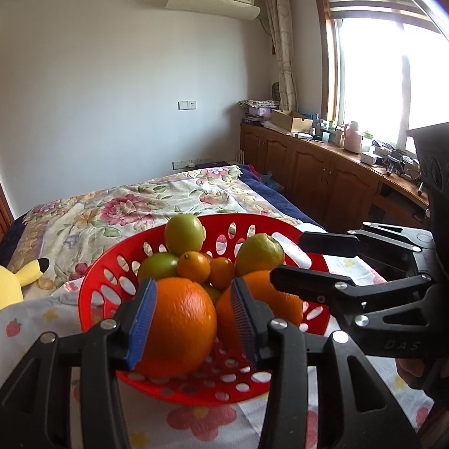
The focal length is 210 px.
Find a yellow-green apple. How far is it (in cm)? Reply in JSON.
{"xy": [260, 254], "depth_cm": 21.7}
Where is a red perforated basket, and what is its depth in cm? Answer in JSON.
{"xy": [96, 276], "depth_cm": 19.7}
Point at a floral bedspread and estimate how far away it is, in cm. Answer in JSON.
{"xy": [127, 204], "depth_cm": 107.2}
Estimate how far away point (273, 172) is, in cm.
182.6
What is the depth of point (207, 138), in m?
2.048
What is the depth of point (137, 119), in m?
1.712
